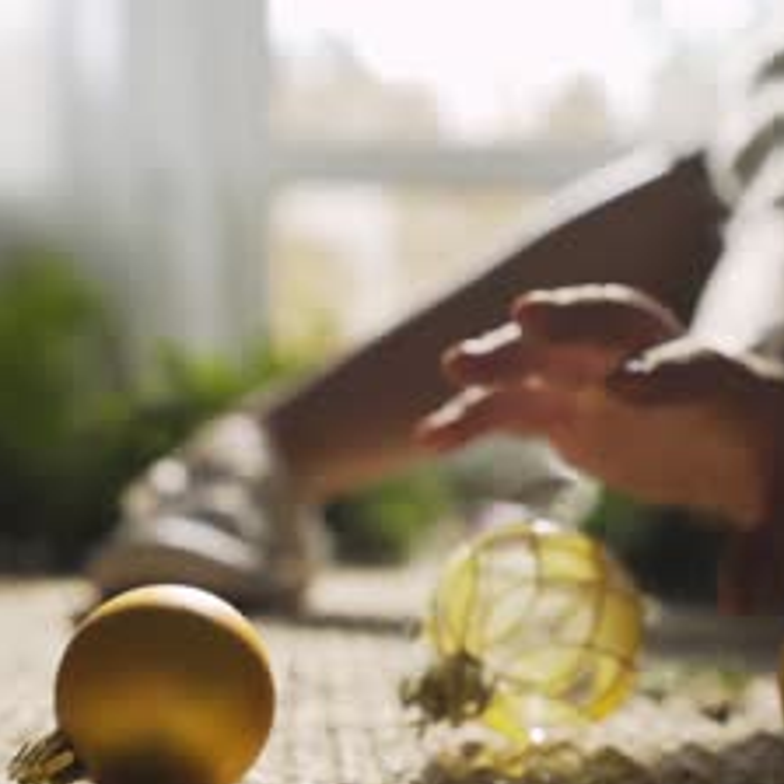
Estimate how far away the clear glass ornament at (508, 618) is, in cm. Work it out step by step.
Edges: (424, 631), (643, 631)
Real span ≈ 7.6 cm
Span in the image = 643 - 424 = 219 px
Focal length ≈ 1790 px
Depth = focal length × real span / span in the image = 1790 × 7.6 / 219 = 62.1 cm
